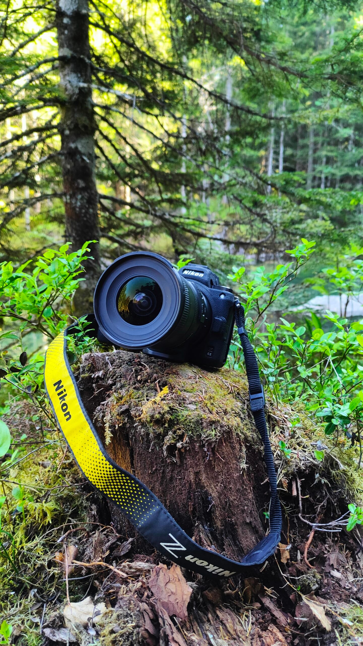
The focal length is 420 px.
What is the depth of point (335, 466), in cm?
46.2
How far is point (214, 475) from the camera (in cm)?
40.6
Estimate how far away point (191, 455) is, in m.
0.401
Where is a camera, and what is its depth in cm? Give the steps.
Pixel: (164, 309)
Endpoints: (96, 286), (232, 331)
Size in pixels = √((232 - 96)² + (331 - 286)²) = 143 px
Real size ≈ 15.0 cm
Depth = focal length · real size / size in pixels = 420 · 15.0 / 143 = 44.1 cm
